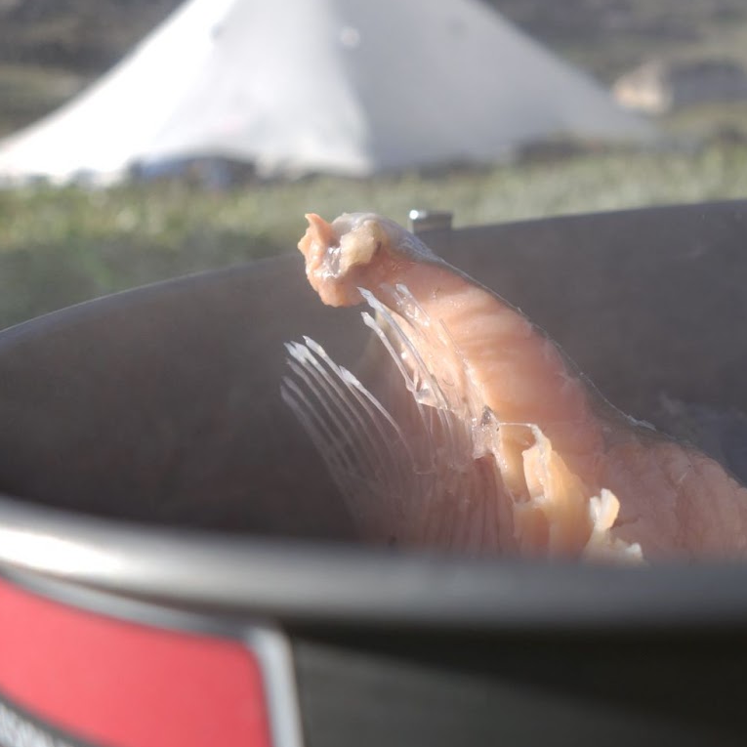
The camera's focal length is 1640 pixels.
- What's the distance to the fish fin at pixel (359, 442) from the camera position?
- about 266 mm
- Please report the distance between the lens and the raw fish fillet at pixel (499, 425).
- about 239 mm
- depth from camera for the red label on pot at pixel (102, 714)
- about 179 mm
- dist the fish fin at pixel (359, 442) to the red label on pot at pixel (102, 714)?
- about 91 mm
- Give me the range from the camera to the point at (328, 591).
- about 156 mm
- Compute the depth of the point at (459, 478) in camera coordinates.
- about 245 mm
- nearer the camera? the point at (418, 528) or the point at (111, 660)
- the point at (111, 660)
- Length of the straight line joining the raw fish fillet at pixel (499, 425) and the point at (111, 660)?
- about 78 mm
